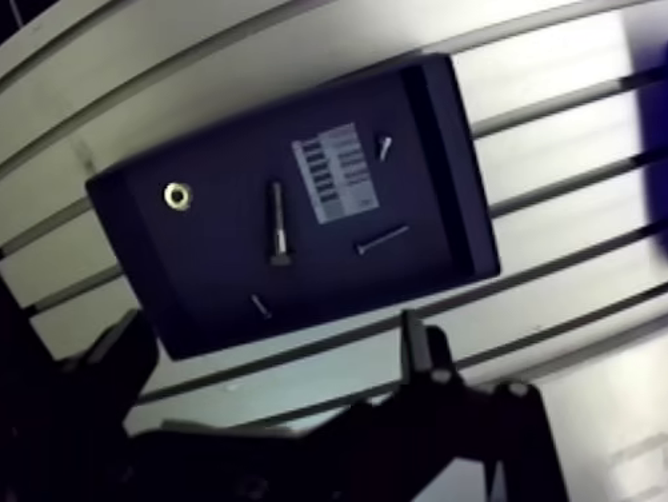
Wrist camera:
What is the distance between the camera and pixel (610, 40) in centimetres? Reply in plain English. It's about 24.6 centimetres away.
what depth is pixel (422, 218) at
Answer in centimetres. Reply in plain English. 29.0 centimetres from the camera.
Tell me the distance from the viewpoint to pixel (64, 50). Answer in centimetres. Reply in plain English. Estimated at 26.2 centimetres.
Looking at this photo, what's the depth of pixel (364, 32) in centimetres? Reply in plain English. Approximately 25.7 centimetres.
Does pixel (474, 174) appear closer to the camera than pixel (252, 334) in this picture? Yes
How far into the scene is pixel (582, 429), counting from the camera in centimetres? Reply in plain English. Close to 34.7 centimetres.
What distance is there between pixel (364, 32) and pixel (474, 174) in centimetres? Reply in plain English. roughly 9.6 centimetres
